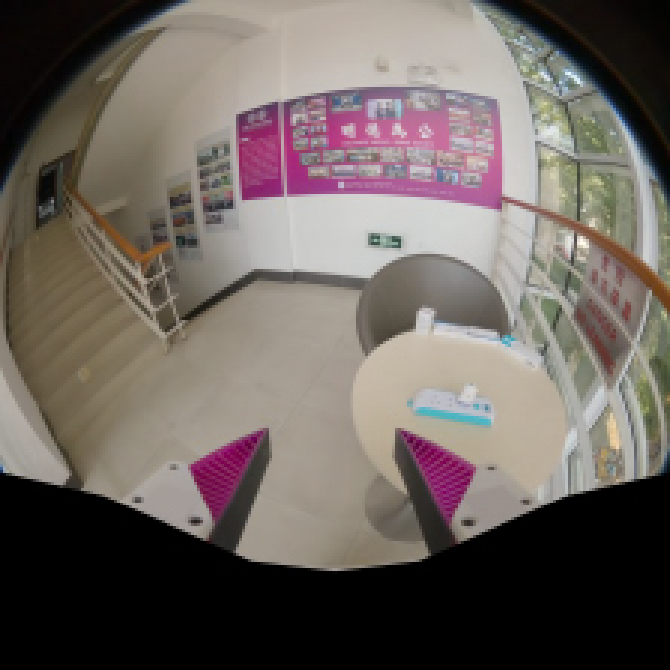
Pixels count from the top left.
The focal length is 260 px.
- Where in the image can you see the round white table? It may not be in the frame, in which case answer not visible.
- (x=420, y=360)
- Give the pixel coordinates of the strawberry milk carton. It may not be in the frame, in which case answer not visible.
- not visible
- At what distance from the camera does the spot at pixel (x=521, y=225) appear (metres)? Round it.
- About 1.8 metres.
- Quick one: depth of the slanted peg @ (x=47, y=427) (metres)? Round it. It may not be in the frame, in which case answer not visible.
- not visible
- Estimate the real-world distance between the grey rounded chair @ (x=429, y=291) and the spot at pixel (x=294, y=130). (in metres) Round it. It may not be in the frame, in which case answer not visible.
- About 2.2 metres.
